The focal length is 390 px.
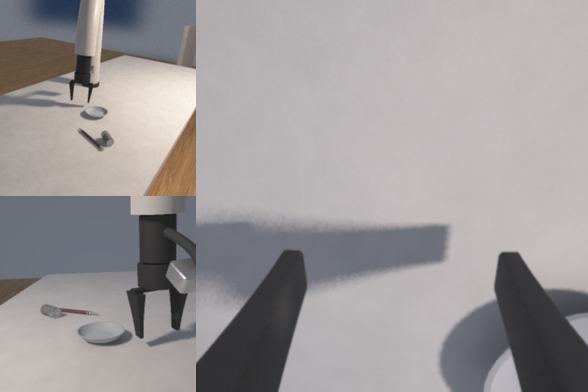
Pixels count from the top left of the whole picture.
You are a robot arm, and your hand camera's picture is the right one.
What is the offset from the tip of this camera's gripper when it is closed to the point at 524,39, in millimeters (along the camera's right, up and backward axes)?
(35, 70, 20)

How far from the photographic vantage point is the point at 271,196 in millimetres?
143

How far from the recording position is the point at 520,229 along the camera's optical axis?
14.5 cm

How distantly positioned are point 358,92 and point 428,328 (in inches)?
4.23

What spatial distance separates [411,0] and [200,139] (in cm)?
8.2

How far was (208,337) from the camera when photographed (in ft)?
0.60

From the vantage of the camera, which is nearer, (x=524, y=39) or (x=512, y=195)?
(x=524, y=39)

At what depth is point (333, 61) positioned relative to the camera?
11.8 centimetres

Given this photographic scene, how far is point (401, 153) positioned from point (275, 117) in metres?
0.04

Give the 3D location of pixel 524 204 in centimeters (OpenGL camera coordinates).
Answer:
(4.7, -0.3, -13.9)

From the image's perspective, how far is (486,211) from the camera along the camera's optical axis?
0.465 ft

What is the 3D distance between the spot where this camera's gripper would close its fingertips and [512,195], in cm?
4.7

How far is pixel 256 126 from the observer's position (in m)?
0.13

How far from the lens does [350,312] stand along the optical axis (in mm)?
171

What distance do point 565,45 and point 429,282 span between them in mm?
98

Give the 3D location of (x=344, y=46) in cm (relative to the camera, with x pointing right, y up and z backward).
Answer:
(-1.4, 4.4, -11.6)

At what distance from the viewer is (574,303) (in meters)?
0.16

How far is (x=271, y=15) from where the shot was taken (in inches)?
4.44

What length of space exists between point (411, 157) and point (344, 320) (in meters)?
0.08

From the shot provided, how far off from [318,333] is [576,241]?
11.7 cm

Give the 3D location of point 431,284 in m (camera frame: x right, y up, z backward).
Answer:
(0.016, -0.036, -0.161)
